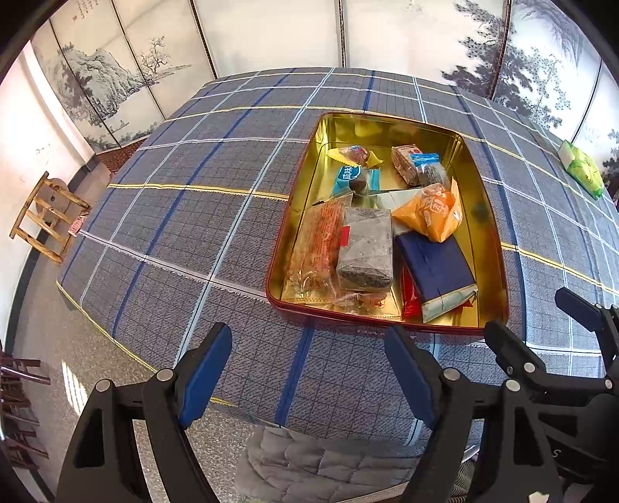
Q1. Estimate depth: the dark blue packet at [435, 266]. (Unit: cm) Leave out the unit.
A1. 16.2

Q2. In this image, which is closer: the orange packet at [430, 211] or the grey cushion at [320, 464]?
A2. orange packet

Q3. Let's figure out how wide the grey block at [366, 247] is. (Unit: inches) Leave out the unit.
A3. 1.4

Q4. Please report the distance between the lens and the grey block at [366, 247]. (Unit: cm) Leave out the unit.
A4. 15.1

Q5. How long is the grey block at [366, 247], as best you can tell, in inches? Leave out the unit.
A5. 2.6

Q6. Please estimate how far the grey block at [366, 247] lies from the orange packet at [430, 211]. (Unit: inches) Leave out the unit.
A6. 2.3

